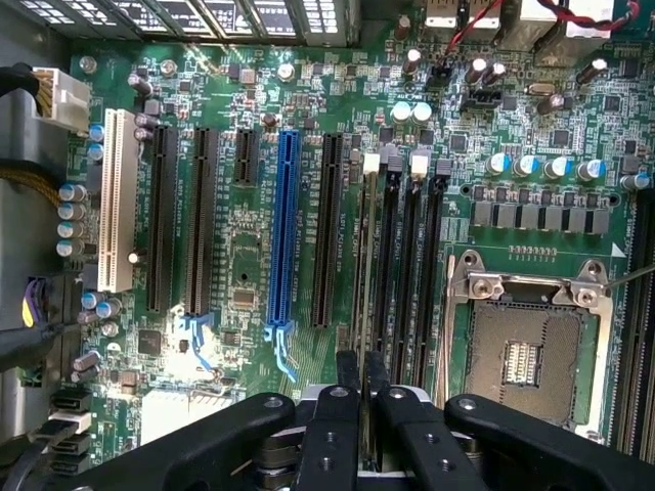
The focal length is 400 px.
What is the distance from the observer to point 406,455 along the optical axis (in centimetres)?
8.2

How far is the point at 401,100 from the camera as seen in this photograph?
0.187 meters

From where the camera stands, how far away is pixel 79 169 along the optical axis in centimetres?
20.0

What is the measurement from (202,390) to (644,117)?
0.245 meters

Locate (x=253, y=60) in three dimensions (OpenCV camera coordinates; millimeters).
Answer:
(-35, -91, 192)

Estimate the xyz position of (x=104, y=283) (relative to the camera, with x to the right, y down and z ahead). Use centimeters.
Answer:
(-10.4, 1.6, 18.7)

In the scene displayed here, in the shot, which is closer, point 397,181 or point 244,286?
point 397,181

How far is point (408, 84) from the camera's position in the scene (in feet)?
0.611

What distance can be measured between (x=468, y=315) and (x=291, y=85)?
13.7 cm

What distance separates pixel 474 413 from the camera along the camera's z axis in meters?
0.098

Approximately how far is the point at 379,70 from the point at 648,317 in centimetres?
16.8

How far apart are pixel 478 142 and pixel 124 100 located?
17.2 cm

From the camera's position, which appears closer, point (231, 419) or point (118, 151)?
point (231, 419)

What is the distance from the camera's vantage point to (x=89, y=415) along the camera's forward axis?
20.5 cm

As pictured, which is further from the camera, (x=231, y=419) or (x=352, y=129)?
(x=352, y=129)

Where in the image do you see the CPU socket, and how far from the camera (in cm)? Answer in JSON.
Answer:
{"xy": [522, 353], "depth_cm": 18.7}

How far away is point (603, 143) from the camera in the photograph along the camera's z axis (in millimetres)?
181

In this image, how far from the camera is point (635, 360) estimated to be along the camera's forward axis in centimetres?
18.3
